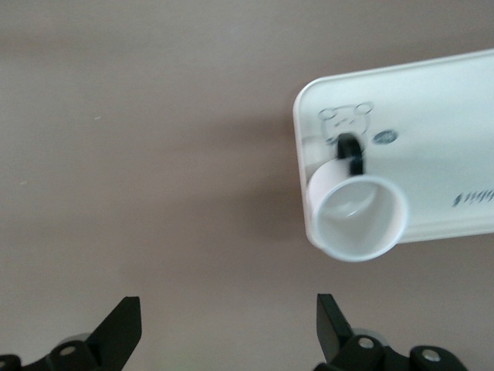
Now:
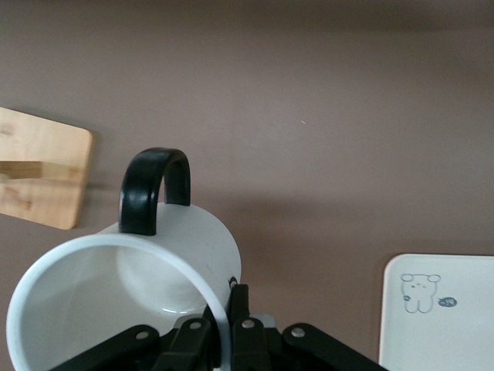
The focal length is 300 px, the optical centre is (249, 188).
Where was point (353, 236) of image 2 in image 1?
[245, 68]
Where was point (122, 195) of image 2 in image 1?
moved
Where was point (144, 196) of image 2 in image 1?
moved
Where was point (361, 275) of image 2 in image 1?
[266, 122]
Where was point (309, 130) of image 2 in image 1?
out of view
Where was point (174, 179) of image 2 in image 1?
moved
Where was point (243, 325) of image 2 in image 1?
on the gripper
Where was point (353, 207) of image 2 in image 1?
[235, 25]
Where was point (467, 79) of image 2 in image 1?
out of view
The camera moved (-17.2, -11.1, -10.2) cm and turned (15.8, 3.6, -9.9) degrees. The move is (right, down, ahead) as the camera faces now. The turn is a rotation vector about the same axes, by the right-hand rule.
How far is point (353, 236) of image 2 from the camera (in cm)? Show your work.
In image 1: (245, 68)
Lens distortion: small
Corrected for the turn = (245, 68) rotated by (-15.8, -3.6, 9.9) degrees = (239, 155)
Disparity in x = 239 - 353 = -114 px
Pixels from centre = 239 - 249 = -10 px
Depth = (focal length × move right - pixels from centre × move ahead) / disparity = (300 × (-17.2) - (-10) × (-10.2)) / (-114) = (-5160 - 102) / (-114) = -5262 / (-114) = 46.2 cm
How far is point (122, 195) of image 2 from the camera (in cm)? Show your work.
In image 1: it moved, so can't triangulate
Depth ≈ 13.0 cm
